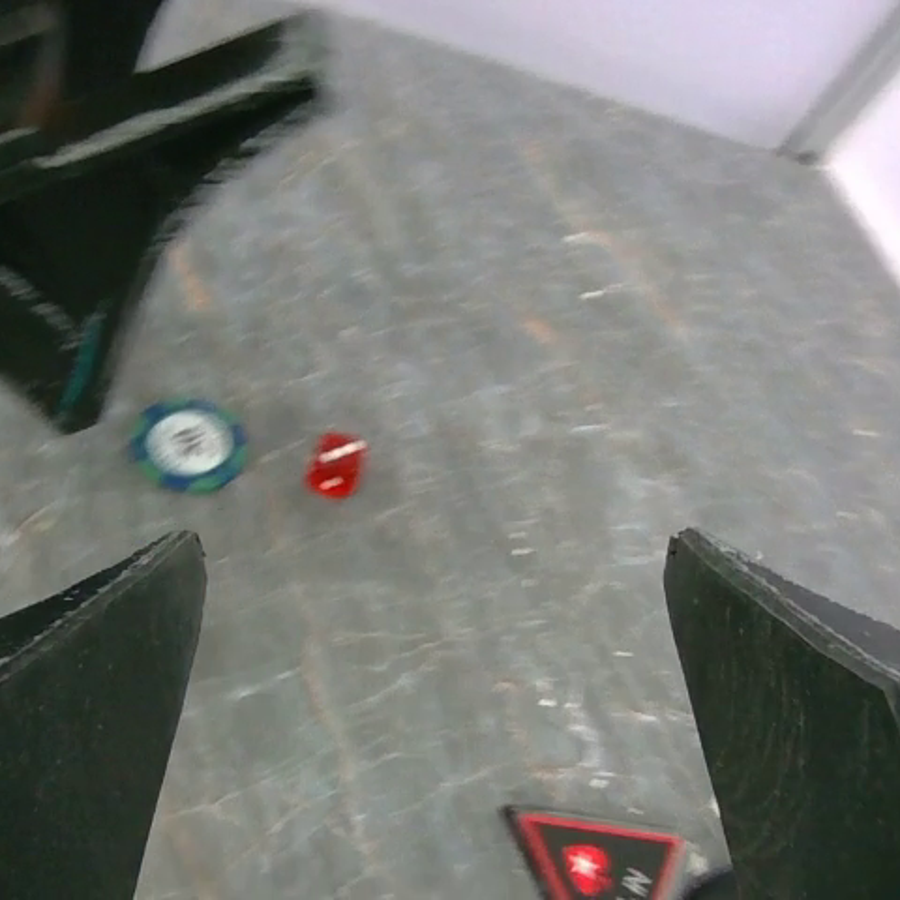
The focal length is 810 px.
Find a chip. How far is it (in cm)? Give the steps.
Location: (190, 441)
Edge pixels: (132, 446), (244, 446)
Size in the image = 244 - 132 = 112 px
Physical size ≈ 3.9 cm
Depth = focal length * physical size / size in the image = 810 * 3.9 / 112 = 28.2 cm
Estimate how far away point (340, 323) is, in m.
0.357
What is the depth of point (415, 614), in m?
0.287
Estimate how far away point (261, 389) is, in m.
0.319
